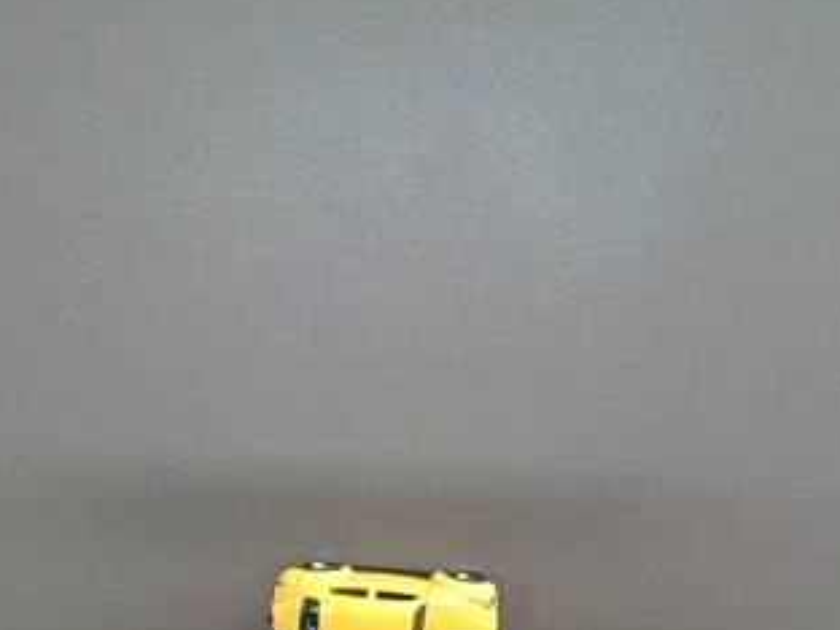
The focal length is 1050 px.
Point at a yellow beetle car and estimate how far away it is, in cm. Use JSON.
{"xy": [340, 615], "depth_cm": 46.8}
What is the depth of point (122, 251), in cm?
48.6
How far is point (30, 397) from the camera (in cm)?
49.7
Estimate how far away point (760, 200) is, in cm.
47.1
